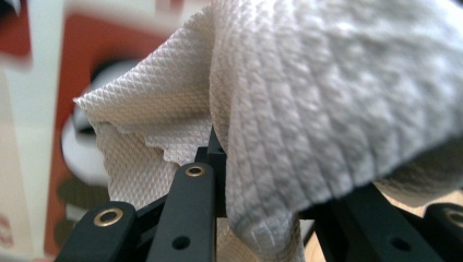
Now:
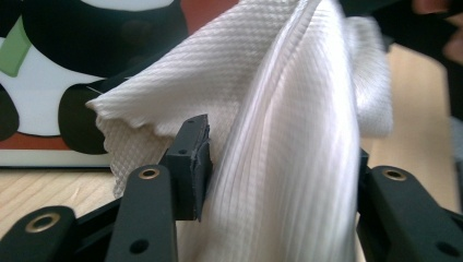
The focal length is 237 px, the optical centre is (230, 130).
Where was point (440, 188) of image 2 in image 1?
out of view
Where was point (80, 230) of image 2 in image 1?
on the gripper
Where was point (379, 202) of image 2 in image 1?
on the gripper
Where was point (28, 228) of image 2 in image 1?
on the gripper
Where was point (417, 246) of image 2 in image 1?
on the gripper
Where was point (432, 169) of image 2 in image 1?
out of view
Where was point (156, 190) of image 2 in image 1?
on the gripper
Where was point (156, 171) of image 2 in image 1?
on the gripper
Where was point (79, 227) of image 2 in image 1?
on the gripper
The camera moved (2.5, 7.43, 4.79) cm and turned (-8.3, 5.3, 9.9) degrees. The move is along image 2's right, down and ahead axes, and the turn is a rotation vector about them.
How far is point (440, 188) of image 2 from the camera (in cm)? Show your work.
Match in image 1: out of view, so can't triangulate
Estimated depth ≈ 17.1 cm
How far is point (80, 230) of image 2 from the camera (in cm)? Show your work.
Match in image 1: it moves with the camera, so can't triangulate
Estimated depth ≈ 6.0 cm
